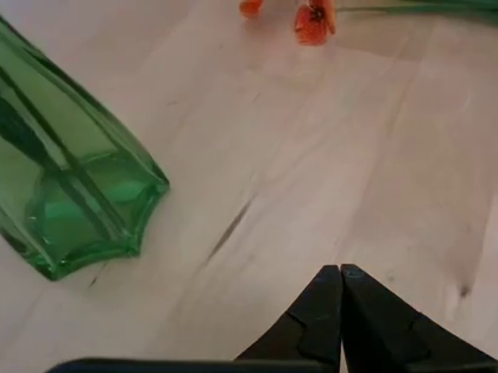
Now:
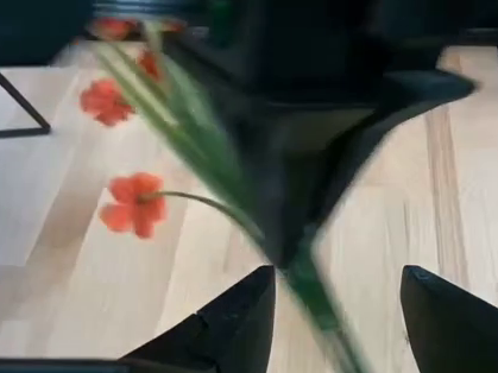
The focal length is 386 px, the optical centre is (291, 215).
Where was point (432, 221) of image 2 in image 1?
out of view
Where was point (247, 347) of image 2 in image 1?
on the gripper
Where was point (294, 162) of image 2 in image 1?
moved
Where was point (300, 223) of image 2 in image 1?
moved
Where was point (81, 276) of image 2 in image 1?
out of view
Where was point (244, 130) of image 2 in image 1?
moved
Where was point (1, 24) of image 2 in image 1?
moved
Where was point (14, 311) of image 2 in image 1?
out of view
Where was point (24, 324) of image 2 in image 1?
out of view
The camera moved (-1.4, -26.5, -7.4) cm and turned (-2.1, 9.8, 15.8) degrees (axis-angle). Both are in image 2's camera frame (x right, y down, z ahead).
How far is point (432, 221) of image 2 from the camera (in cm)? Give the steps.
Same point in image 1: out of view, so can't triangulate
Depth by eye ≈ 35.5 cm
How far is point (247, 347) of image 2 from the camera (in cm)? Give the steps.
Same point in image 1: it moves with the camera, so can't triangulate
Depth by eye ≈ 7.4 cm
